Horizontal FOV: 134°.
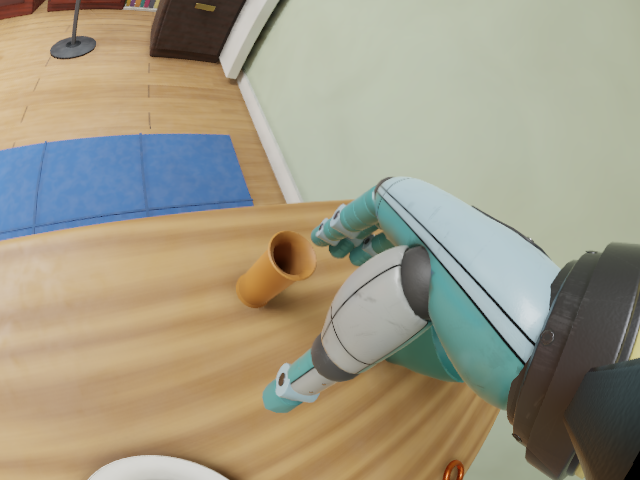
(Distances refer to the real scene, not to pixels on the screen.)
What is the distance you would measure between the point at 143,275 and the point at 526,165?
0.864 metres

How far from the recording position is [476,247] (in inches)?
2.69

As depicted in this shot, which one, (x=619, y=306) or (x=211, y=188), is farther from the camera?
(x=211, y=188)

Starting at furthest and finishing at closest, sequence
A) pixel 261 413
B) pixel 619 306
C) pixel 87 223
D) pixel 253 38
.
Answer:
pixel 253 38
pixel 87 223
pixel 261 413
pixel 619 306

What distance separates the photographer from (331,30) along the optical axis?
1014 mm

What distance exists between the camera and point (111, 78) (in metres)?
1.092

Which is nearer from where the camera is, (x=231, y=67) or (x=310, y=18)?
(x=310, y=18)

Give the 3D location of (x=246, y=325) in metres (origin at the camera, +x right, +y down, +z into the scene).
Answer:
(-0.081, 0.094, 0.283)

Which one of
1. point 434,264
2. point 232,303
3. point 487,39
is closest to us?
point 434,264

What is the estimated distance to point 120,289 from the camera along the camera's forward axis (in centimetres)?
22.1

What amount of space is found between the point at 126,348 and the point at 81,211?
95.5 cm

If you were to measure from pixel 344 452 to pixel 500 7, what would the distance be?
3.718 ft

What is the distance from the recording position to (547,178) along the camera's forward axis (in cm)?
54.8

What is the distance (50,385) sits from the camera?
0.444 ft

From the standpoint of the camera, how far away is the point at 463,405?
16.14 inches

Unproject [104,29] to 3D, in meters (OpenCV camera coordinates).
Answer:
(-1.672, -1.633, 1.193)

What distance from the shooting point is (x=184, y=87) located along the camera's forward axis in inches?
54.47

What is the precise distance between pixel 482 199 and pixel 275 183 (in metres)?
1.034

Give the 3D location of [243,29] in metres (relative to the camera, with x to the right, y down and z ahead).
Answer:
(-0.486, -1.337, 1.336)

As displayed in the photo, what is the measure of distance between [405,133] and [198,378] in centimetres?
91.4

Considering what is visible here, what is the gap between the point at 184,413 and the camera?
202 mm

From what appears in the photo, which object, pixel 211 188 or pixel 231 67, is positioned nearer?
pixel 211 188

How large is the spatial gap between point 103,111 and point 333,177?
4.107ft
